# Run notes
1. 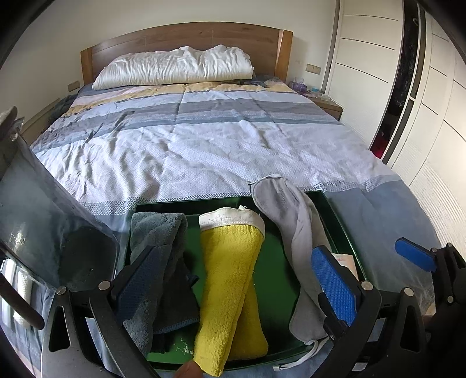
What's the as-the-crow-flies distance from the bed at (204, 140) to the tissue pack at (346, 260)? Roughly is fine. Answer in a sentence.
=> From the bed at (204, 140) to the tissue pack at (346, 260) it is 37 cm.
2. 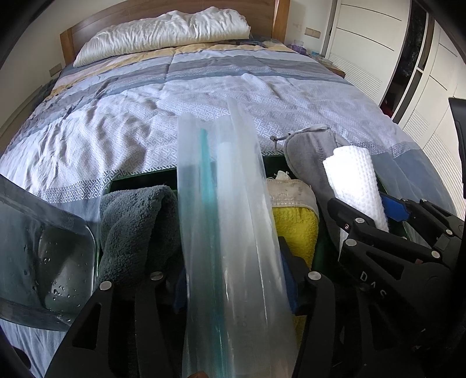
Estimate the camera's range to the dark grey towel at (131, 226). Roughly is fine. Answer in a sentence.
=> The depth of the dark grey towel at (131, 226) is 9 cm.
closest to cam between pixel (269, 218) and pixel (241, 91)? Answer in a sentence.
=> Of pixel (269, 218) and pixel (241, 91), the shallower in depth is pixel (269, 218).
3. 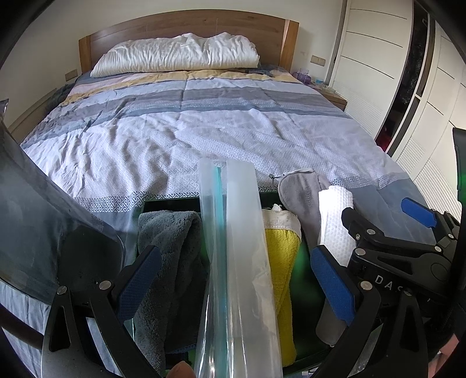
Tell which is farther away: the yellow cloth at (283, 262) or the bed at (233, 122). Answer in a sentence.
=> Looking at the yellow cloth at (283, 262) and the bed at (233, 122), the one further back is the bed.
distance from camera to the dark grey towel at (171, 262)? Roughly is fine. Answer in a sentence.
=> Relative to the camera, the dark grey towel at (171, 262) sits at a depth of 13 cm.
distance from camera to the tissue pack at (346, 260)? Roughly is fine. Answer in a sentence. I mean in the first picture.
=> The distance from the camera to the tissue pack at (346, 260) is 18 cm.
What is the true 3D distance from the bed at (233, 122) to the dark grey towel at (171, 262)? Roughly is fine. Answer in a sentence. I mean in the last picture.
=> Taking depth into account, the bed at (233, 122) and the dark grey towel at (171, 262) are 36 cm apart.
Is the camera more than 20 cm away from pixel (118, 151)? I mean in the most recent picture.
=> Yes
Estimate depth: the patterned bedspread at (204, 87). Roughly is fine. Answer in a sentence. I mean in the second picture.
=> The estimated depth of the patterned bedspread at (204, 87) from the camera is 32 cm.
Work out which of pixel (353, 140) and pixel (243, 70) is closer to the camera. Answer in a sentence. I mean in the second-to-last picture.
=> Between pixel (353, 140) and pixel (243, 70), the one more in the foreground is pixel (353, 140).
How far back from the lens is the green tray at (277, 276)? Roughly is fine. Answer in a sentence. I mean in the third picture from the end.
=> Measured from the camera, the green tray at (277, 276) is 21 cm away.
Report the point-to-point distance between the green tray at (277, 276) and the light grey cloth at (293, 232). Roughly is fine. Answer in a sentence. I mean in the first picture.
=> The light grey cloth at (293, 232) lies at a distance from the green tray at (277, 276) of about 6 cm.
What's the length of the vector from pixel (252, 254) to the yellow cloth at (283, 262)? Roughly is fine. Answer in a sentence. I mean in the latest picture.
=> A string stretched from pixel (252, 254) to the yellow cloth at (283, 262) would measure 3 cm.
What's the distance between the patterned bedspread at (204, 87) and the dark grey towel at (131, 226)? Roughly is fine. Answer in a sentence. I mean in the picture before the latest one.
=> Measured point to point, the patterned bedspread at (204, 87) and the dark grey towel at (131, 226) are 33 cm apart.
